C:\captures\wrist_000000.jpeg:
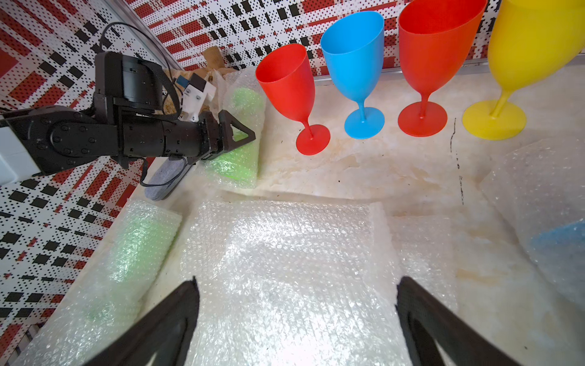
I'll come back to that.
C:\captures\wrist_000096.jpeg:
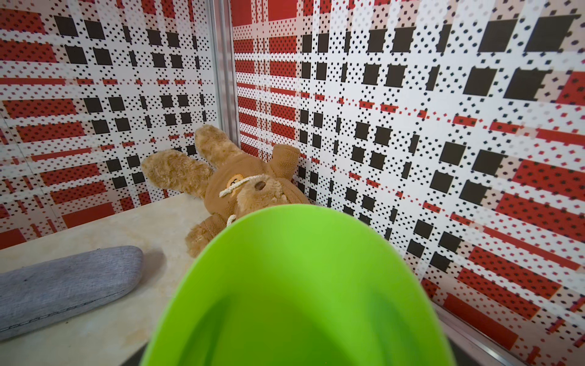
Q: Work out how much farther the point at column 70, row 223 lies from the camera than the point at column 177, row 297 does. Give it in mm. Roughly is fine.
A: approx. 304 mm
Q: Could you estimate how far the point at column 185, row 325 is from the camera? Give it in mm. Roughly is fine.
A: approx. 68 mm
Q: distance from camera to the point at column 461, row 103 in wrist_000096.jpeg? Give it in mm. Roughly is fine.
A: approx. 211 mm
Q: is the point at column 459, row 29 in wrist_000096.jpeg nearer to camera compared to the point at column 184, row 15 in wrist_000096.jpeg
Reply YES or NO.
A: YES
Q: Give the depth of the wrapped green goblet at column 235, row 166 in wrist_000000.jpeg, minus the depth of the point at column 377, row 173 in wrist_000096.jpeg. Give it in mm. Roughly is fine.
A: 90 mm
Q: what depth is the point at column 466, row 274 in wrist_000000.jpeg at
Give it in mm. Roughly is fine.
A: approx. 249 mm
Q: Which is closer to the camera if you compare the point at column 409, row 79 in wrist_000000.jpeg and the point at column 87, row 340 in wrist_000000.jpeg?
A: the point at column 409, row 79 in wrist_000000.jpeg
